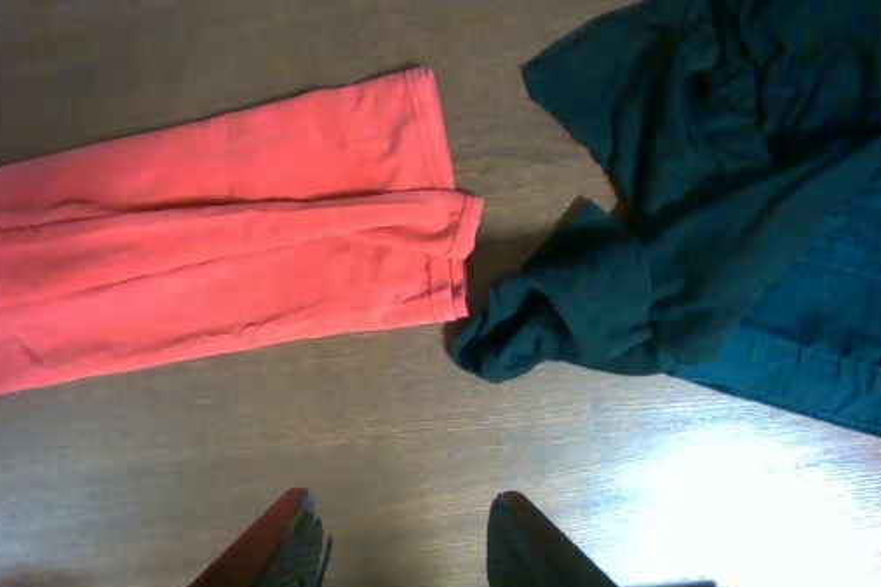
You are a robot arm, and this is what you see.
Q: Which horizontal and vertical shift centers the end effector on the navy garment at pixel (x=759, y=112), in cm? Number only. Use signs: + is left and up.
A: -22.8, 3.8
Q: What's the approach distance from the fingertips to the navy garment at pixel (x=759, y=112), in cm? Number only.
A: 30.9
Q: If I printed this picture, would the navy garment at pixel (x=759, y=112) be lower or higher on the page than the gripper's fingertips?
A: higher
